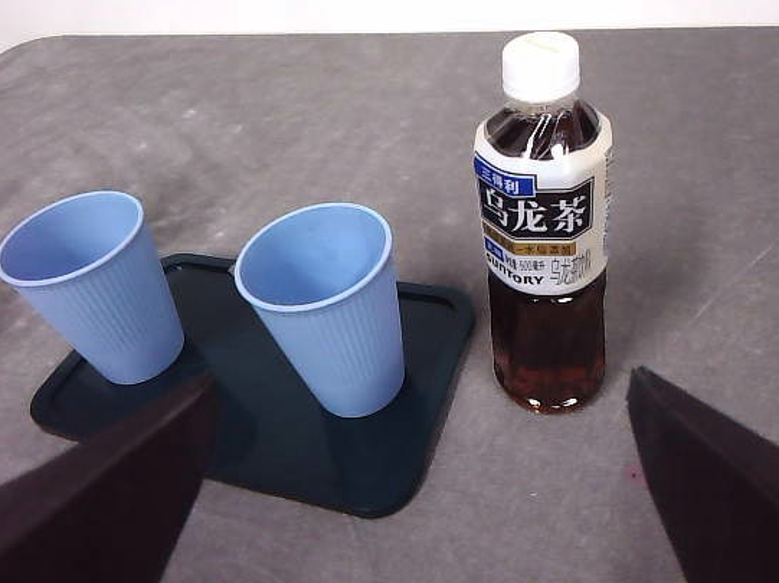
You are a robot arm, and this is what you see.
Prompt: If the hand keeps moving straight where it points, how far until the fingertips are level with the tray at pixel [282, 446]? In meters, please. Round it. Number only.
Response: 0.20

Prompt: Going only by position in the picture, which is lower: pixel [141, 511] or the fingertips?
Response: pixel [141, 511]

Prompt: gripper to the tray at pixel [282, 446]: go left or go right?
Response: left

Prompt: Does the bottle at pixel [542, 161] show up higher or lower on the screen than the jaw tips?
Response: higher

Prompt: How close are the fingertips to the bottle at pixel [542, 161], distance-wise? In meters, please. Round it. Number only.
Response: 0.16

